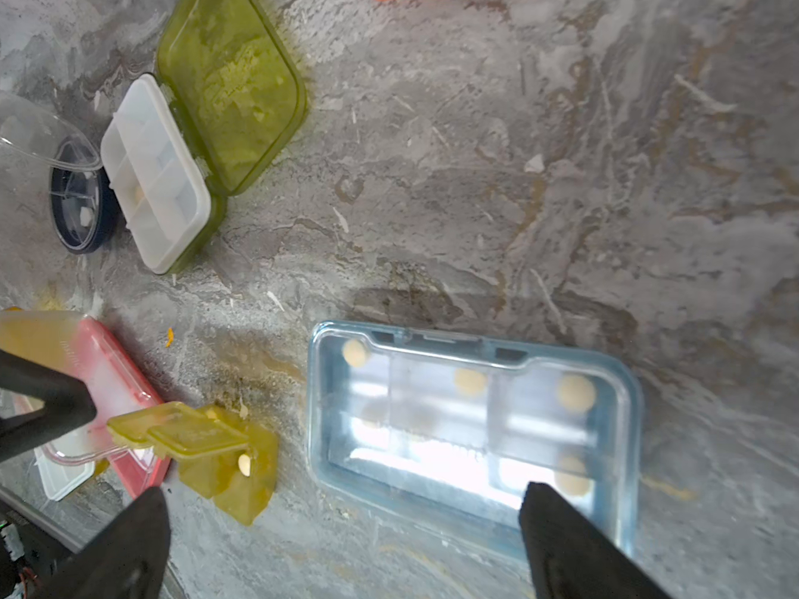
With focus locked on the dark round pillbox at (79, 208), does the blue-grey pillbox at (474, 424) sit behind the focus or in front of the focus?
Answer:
in front of the focus
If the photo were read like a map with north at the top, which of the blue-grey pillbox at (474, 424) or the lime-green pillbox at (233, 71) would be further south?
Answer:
the blue-grey pillbox
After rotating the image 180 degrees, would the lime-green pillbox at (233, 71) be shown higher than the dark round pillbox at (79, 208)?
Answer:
no
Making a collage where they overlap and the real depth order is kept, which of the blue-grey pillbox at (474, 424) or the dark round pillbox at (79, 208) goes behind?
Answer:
the dark round pillbox
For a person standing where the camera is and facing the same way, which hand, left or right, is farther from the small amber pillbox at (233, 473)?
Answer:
right
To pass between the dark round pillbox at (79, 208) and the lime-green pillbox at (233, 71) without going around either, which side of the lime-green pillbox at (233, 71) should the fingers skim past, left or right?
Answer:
left
